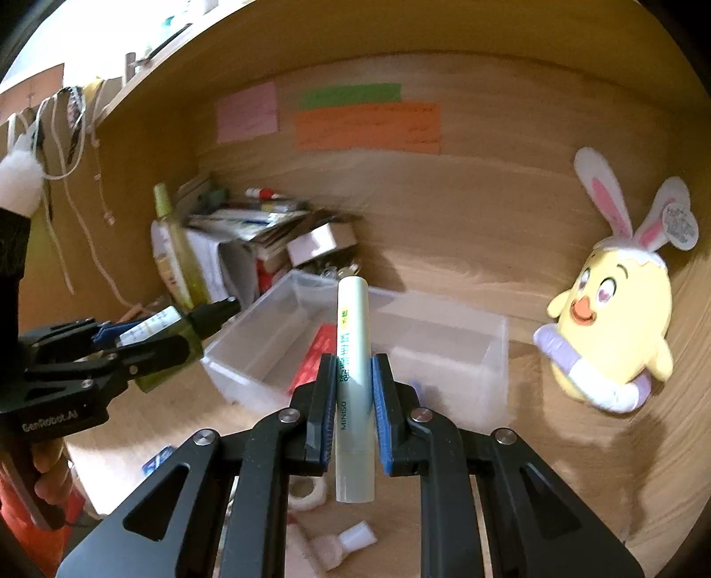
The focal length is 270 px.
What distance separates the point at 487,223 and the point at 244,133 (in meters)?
0.395

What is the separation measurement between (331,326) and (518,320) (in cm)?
26.5

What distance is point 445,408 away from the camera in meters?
0.245

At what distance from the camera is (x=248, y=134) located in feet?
1.219

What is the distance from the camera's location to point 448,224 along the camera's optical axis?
0.326 meters

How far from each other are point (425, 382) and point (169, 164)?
0.557 m

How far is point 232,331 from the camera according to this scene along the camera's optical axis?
0.249 metres

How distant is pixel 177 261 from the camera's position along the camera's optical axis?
0.330m

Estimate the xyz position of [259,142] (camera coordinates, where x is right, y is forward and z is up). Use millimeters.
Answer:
(-147, 373, 243)

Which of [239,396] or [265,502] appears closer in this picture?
[265,502]

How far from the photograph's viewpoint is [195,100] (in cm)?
35.3

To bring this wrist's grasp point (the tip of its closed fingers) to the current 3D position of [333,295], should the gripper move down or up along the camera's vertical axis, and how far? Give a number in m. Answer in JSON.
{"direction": "up", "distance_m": 0.037}

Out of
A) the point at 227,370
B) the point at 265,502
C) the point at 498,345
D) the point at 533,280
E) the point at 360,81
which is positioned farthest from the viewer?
the point at 533,280

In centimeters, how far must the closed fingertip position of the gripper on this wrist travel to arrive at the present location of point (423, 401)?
16.3

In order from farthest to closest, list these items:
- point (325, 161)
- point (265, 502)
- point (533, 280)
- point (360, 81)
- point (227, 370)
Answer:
1. point (325, 161)
2. point (533, 280)
3. point (360, 81)
4. point (227, 370)
5. point (265, 502)

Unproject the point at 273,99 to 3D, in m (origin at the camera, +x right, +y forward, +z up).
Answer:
(-0.115, 0.320, 0.290)

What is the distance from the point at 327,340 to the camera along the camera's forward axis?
29.8 cm

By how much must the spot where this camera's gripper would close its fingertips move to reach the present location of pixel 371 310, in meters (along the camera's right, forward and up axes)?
(0.022, 0.178, 0.020)

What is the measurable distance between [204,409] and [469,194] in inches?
15.58

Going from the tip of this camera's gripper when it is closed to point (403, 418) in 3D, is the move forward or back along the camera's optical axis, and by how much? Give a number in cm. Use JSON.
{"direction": "back", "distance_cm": 5.3}

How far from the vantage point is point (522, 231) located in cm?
28.3

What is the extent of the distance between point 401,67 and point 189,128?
1.378 ft

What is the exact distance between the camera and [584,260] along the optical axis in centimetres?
25.4

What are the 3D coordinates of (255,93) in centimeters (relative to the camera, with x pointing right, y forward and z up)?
(-14.9, 32.3, 31.4)

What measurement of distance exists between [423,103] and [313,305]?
0.938 feet

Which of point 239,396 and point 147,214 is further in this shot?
point 147,214
